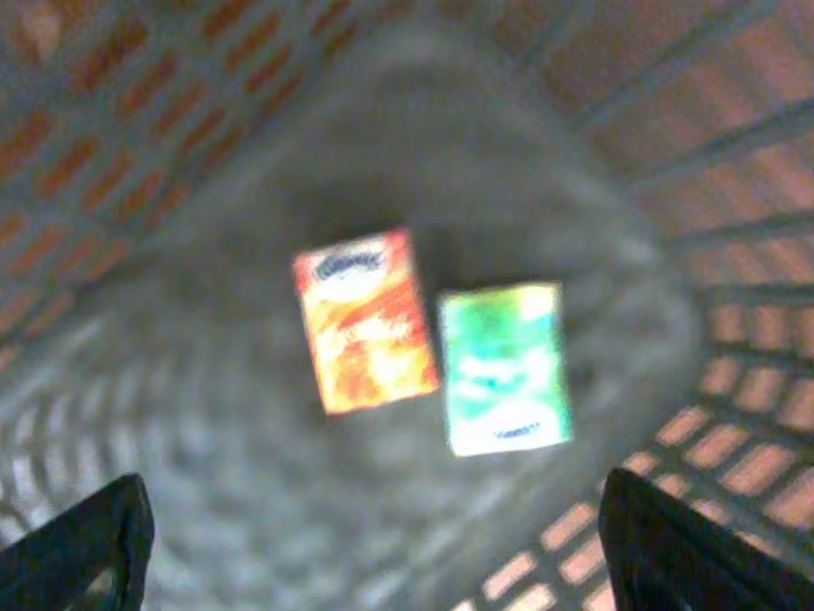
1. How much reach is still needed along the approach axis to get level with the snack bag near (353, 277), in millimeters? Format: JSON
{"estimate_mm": 147}
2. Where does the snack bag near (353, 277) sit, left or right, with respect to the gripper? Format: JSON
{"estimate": "left"}
